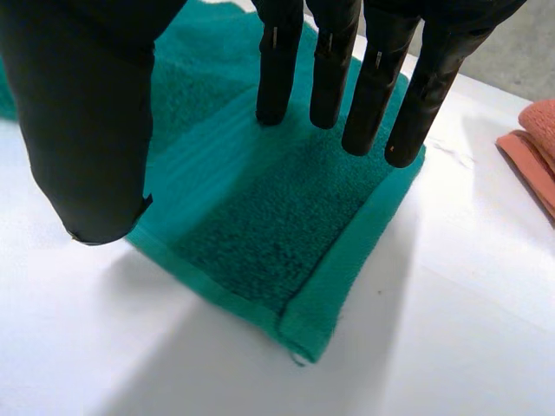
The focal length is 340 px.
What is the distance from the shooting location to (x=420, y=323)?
13.8 cm

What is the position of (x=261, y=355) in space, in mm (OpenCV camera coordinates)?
(-4, 50, 113)

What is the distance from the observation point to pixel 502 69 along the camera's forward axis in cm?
55.2

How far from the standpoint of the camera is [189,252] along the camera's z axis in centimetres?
13.7

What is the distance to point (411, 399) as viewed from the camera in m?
0.11

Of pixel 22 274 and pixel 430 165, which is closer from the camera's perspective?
pixel 22 274

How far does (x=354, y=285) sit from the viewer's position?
5.67 inches

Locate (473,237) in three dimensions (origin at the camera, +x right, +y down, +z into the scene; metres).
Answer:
(0.114, 0.018, 0.194)

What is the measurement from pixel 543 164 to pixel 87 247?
0.32 metres

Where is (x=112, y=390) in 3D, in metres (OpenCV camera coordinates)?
(-0.046, 0.053, 0.097)

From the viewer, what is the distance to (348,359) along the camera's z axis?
0.394ft

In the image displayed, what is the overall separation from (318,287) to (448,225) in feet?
0.34

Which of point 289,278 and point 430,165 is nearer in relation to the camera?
point 289,278

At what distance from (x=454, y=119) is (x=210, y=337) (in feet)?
1.14

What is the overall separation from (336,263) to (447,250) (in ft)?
0.23

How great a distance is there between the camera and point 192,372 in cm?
10.5

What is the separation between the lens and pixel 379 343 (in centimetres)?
12.7

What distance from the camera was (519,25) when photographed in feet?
1.70

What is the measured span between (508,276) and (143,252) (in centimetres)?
17.7

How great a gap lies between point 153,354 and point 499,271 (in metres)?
0.17

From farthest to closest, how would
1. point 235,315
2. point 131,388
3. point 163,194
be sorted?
point 163,194, point 235,315, point 131,388

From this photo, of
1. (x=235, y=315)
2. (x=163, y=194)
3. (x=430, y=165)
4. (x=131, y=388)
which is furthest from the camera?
(x=430, y=165)

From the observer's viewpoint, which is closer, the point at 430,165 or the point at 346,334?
the point at 346,334
